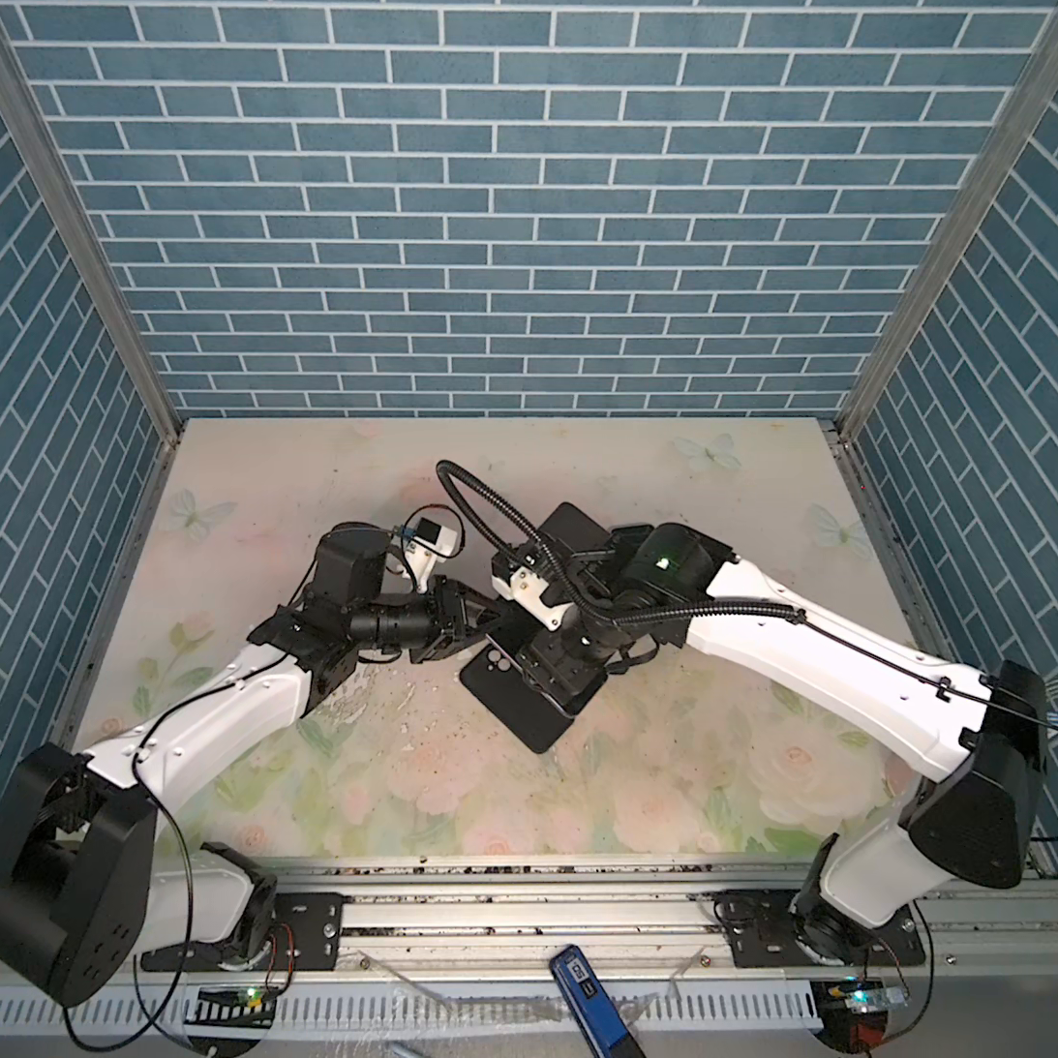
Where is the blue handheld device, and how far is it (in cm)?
(603, 1028), 69.3 cm
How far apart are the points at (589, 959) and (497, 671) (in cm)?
33.5
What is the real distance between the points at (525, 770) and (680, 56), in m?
0.863
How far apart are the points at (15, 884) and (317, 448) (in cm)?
84.6
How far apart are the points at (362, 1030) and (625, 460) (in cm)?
84.2
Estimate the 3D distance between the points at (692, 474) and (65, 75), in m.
1.010
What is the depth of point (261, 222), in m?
0.981
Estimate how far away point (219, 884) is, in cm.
60.1
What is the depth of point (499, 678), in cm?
94.3
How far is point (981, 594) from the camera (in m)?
0.952
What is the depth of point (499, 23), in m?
0.795
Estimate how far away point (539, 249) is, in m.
1.010
